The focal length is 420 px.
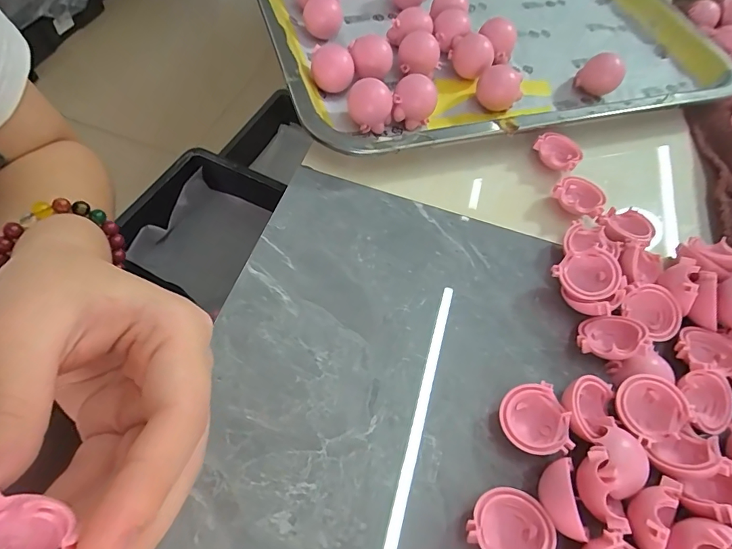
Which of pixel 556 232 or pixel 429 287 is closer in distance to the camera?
pixel 429 287

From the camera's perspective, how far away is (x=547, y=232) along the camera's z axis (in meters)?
0.261

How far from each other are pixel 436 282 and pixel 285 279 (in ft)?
0.270

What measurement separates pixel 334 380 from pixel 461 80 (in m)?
0.245

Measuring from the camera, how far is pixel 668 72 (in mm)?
363

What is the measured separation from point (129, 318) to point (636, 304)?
0.242 m

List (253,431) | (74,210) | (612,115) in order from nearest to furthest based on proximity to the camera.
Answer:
(253,431) < (74,210) < (612,115)

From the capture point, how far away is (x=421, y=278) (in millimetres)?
234

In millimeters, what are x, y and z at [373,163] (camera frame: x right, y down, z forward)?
(5, -68, 260)

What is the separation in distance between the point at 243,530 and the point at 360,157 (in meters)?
0.199

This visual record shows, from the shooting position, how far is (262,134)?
132.1cm

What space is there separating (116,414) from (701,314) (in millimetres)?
282

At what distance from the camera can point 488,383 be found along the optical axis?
208 millimetres

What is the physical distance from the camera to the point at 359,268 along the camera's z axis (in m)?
0.232

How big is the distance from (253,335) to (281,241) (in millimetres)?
56

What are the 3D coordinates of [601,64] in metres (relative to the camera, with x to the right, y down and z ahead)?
(0.178, -0.159, 0.322)

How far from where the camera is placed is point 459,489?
182 millimetres

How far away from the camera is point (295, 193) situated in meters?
0.255

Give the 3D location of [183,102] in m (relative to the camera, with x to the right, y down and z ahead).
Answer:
(-0.848, -0.798, 1.968)

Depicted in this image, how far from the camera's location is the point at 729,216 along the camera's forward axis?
0.273 metres

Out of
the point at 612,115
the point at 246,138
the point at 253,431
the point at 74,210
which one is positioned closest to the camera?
the point at 253,431

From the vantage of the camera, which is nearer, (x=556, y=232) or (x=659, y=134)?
(x=556, y=232)

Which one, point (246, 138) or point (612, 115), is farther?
point (246, 138)
